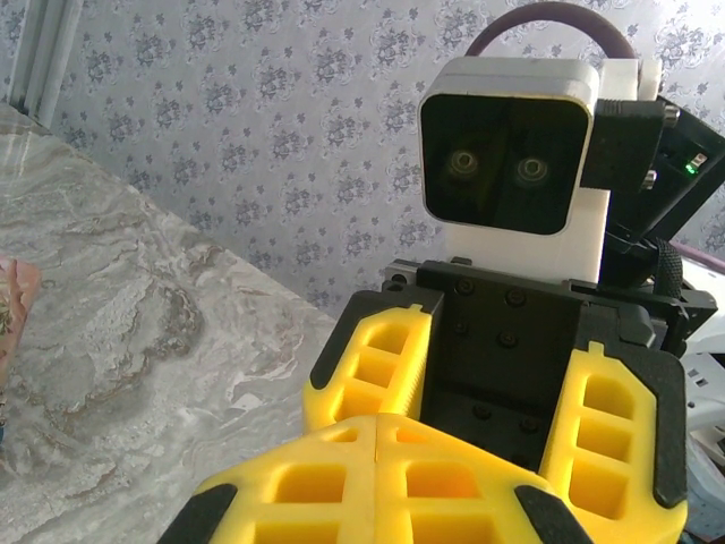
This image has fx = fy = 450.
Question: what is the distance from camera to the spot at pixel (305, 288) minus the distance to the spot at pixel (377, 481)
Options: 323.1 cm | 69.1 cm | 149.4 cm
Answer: 69.1 cm

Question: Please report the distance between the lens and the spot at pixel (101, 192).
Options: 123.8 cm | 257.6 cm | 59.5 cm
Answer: 59.5 cm

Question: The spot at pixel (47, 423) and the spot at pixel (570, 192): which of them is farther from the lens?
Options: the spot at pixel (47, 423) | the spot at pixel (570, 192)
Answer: the spot at pixel (47, 423)

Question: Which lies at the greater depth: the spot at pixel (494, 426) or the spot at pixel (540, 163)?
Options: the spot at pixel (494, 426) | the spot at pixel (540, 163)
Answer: the spot at pixel (494, 426)

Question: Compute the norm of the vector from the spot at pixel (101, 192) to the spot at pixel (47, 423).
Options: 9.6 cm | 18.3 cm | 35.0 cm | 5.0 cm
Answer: 35.0 cm

